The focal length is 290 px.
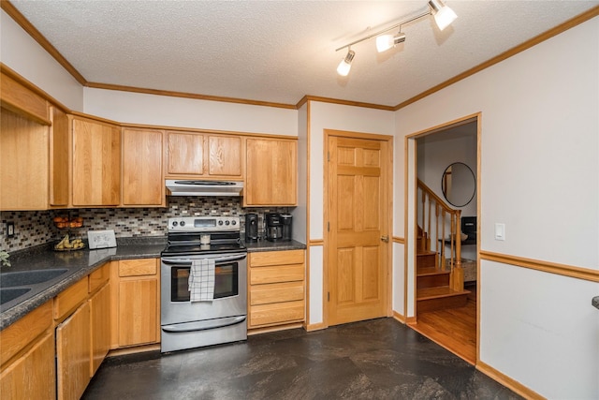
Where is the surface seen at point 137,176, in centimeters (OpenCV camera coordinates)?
(-162, -23, 286)

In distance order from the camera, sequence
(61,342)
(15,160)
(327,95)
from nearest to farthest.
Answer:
(61,342) → (15,160) → (327,95)

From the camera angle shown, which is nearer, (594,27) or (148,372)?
(594,27)

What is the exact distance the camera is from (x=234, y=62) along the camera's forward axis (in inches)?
92.7

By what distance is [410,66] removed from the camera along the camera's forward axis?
2.39m

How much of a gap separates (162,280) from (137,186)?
97 cm

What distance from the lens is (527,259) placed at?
2.00 meters

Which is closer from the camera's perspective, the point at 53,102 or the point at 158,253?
the point at 53,102

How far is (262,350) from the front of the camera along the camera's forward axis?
8.66 feet

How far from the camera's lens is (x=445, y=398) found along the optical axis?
1997 mm

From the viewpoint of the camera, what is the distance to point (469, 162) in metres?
4.73

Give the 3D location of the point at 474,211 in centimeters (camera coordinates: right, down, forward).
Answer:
(292, 19, 477)

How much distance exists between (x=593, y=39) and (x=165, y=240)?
12.4 ft

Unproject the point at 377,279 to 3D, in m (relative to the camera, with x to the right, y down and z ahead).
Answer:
(0.92, 0.94, 3.39)

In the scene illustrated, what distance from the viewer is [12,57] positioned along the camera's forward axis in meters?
1.75

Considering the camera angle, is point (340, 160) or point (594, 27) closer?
point (594, 27)

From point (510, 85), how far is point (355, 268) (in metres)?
2.20

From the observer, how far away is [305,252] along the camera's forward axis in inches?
122

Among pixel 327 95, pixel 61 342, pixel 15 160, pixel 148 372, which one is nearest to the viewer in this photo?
pixel 61 342

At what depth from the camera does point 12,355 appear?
1.21m

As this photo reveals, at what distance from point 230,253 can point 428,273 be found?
274 centimetres

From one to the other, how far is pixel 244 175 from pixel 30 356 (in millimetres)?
2195

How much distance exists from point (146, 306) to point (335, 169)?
2.28m
